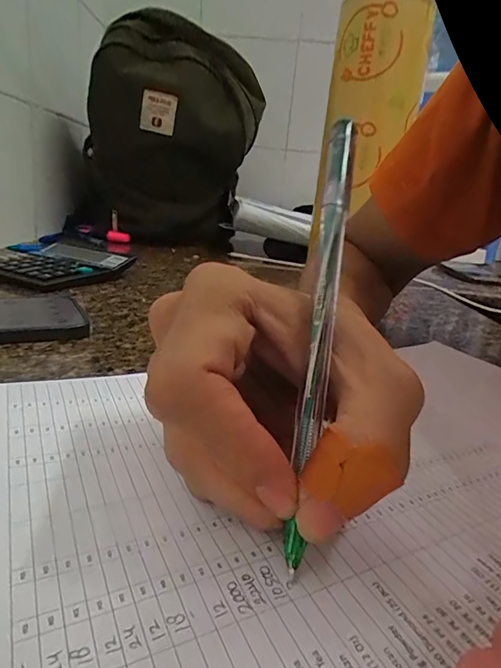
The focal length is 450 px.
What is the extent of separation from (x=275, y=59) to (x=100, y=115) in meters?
0.379

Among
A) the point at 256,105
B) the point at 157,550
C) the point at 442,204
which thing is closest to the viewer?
the point at 157,550

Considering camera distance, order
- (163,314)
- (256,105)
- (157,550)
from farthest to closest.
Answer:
(256,105) → (163,314) → (157,550)

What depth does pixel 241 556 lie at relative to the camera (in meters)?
0.126

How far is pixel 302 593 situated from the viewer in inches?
4.65

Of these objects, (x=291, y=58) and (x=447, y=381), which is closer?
(x=447, y=381)

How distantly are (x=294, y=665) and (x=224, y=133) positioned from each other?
784mm

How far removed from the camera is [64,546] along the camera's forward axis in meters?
0.124

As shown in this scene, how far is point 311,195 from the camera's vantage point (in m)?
1.063

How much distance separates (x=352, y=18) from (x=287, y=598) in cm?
55.0

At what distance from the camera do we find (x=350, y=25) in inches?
18.78

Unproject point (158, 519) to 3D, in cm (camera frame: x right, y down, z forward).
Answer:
(-2.8, 5.7, 13.8)

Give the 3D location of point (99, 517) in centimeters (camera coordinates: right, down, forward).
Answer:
(-4.6, 5.6, 13.6)

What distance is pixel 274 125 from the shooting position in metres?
0.932

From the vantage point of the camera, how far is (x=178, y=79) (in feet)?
2.232

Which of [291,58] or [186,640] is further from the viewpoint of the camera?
[291,58]

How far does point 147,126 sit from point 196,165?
3.96 inches

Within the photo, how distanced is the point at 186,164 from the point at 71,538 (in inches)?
28.04

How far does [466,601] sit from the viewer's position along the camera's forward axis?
0.120 metres

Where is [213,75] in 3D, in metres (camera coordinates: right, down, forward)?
(-0.059, -0.417, 0.720)

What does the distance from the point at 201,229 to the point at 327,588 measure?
30.17 inches

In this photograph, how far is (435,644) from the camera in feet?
0.354
